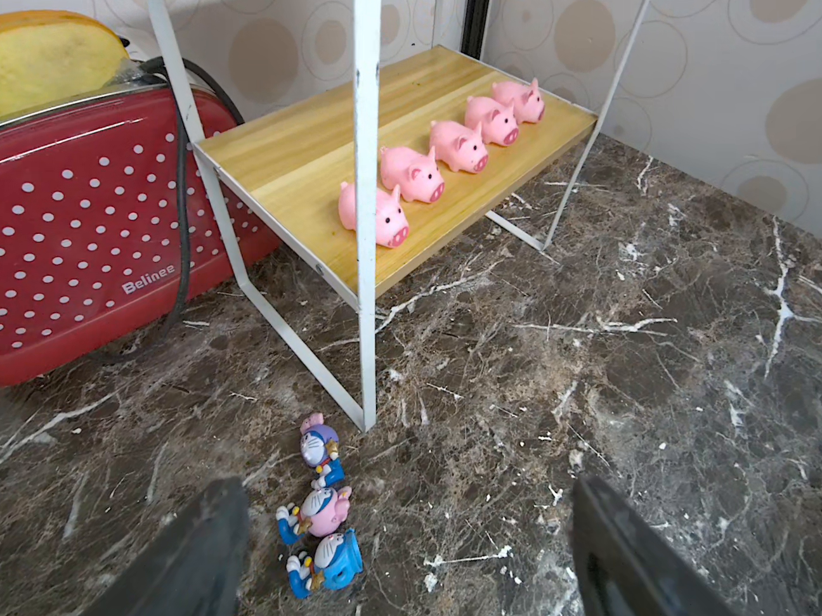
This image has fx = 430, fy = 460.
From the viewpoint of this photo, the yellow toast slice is 30.5 cm away.
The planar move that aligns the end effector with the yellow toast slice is 25.8 cm to the left and 7.0 cm up.
